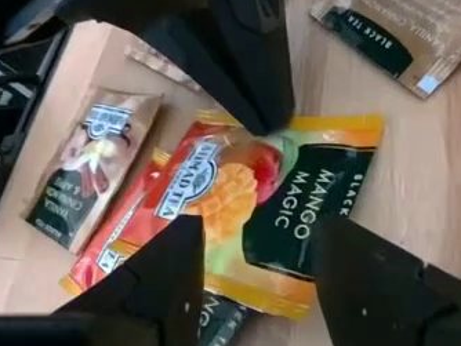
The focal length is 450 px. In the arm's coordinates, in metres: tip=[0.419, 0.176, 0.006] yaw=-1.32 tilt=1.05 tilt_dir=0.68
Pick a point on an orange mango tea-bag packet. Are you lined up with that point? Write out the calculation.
Orange mango tea-bag packet: pixel (285, 211)
Spot straight below the gripper: (269, 229)
Offset right in the picture ≈ 0.005 m
Offset up in the picture ≈ 0.004 m
Picture right, in the arm's axes = (cos(yaw), sin(yaw)) = (cos(-1.32), sin(-1.32)) = (0.248, -0.969)
Picture up, in the arm's axes = (-sin(yaw), cos(yaw)) = (0.969, 0.248)
Move = offset right × picture right + offset up × picture up = 0.005 × (0.248, -0.969) + 0.004 × (0.969, 0.248) = (0.005, -0.004) m
Target = tip + move = (0.419, 0.176) + (0.005, -0.004) = (0.424, 0.172) m
Distance to move = √(0.005² + (-0.004)²) = 0.006 m
Lined up (within 0.02 m)? 0.006 < 0.02, so yes
